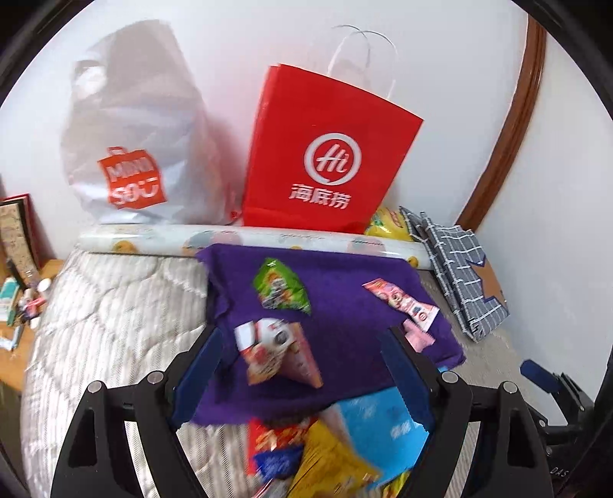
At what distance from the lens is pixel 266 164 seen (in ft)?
1.00

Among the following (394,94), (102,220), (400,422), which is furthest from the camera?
(394,94)

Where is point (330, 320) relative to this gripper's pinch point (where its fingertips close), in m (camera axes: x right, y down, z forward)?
(0.036, 0.035, 0.164)

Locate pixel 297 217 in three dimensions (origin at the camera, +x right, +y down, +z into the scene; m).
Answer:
(-0.007, -0.078, 0.376)

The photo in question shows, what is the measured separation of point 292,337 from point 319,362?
2.72 inches

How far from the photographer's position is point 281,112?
0.827 feet

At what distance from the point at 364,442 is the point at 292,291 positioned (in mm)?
175

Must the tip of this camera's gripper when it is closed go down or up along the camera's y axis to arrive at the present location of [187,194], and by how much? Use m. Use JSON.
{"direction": "up", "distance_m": 0.128}

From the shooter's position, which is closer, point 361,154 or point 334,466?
point 334,466

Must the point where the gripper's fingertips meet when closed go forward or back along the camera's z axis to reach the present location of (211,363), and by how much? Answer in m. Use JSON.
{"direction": "back", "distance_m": 0.039}

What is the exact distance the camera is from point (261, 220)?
368 mm

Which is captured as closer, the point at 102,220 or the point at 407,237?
the point at 102,220

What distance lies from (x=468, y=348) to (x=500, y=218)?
1.530 ft

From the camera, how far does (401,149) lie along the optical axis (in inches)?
12.11

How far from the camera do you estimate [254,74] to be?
0.29 m

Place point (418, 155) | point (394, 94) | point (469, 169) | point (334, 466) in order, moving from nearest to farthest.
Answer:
point (334, 466) → point (394, 94) → point (418, 155) → point (469, 169)

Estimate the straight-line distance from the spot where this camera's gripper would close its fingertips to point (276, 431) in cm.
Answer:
11.1

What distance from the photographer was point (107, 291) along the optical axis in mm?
221

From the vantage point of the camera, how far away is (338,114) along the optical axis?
265mm

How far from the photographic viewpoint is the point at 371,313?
322 millimetres

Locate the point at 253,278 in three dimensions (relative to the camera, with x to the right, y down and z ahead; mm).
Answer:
(-64, 16, 302)

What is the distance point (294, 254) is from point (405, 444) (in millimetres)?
268

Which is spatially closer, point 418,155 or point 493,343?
point 493,343

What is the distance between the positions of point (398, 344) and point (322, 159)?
0.29m

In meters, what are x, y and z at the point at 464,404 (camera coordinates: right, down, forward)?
(0.053, 0.045, 0.053)

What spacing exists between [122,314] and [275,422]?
20.6cm

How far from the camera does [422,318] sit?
0.31 meters
